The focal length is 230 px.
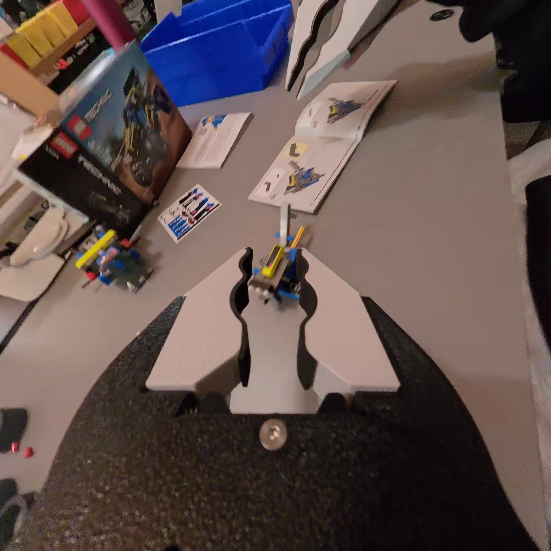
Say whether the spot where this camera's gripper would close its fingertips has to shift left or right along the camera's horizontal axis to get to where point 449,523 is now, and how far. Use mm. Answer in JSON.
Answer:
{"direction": "right", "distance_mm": 29}

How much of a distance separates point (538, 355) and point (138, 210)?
1.577ft

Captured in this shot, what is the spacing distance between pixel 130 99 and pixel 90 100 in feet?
0.199

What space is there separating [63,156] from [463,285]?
438 millimetres

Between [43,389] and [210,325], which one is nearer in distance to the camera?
[210,325]

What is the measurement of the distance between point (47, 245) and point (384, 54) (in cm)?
66.8

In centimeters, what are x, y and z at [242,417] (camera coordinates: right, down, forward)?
(-0.8, 3.3, 5.3)

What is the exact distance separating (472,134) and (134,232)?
0.464 m

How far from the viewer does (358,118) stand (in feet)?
1.050

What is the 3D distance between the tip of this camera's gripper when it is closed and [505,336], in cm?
18.2

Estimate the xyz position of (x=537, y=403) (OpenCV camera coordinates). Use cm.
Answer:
(18.7, 9.1, 16.5)

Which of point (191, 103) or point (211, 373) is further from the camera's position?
point (191, 103)

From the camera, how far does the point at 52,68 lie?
1276mm

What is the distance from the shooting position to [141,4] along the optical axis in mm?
3904

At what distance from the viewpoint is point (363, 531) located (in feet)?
0.125

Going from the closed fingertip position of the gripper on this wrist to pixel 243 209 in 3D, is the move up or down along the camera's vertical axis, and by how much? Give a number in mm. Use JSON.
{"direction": "up", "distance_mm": 76}

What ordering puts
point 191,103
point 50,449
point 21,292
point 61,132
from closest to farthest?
point 50,449
point 61,132
point 21,292
point 191,103

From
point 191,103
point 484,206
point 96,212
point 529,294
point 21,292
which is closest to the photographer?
point 529,294

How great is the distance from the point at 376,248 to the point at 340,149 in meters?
0.164

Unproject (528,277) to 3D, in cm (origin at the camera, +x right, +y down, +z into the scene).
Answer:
(20.6, 0.2, 18.8)

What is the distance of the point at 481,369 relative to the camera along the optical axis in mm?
168

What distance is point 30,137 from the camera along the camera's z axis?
10.64 inches

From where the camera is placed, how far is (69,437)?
0.053 meters

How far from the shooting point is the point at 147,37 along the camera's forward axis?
498mm

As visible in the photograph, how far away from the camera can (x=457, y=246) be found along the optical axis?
212 mm

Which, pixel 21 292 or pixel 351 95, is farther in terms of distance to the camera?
pixel 21 292

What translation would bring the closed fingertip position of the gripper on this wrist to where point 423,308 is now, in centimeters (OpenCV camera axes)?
(12.6, 4.3, 4.4)
